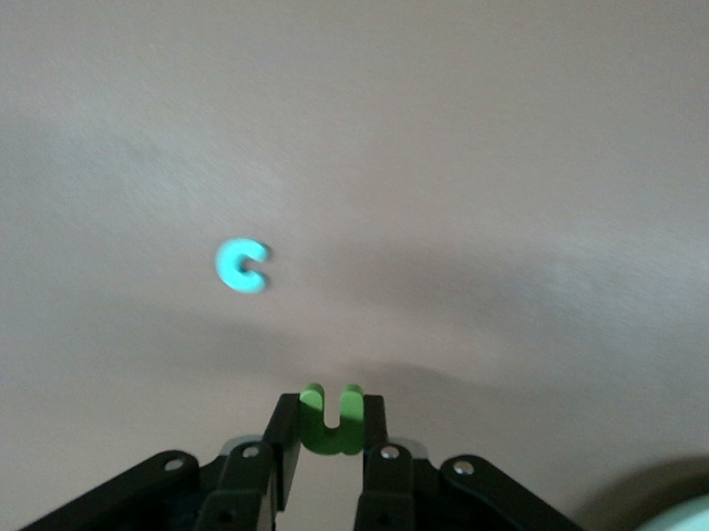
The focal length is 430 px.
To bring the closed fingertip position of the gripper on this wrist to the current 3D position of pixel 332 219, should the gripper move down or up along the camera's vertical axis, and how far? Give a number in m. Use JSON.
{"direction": "up", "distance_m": 0.087}

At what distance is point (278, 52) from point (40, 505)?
0.856 feet

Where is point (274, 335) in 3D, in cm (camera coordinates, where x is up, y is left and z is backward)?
(-3.3, 4.2, -21.5)

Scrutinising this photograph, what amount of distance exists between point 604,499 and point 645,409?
0.052 metres

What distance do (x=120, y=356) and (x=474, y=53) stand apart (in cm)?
23.0

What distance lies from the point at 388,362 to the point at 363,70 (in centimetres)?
14.3

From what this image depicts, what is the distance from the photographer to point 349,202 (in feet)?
0.686

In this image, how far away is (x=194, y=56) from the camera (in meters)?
0.204

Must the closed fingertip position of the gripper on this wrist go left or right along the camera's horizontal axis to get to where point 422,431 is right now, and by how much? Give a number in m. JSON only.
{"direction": "right", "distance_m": 0.043}

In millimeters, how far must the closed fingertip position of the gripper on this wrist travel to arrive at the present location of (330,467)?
69

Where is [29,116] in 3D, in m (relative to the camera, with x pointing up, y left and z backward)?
(0.074, 0.159, -0.206)

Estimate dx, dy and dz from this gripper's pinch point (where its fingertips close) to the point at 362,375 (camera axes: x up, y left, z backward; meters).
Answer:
(0.009, -0.013, -0.052)

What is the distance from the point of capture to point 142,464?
0.362 ft

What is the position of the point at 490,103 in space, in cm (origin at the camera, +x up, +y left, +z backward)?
(8.0, -6.3, -20.5)

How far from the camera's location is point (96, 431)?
0.220 metres

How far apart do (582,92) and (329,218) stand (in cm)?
13.6

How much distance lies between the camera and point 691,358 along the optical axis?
0.215 m

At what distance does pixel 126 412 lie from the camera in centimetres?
21.9

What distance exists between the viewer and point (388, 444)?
0.123 metres

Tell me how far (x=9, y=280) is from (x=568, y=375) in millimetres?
285

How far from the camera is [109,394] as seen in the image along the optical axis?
8.58 inches

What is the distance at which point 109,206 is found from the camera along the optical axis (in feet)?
0.688
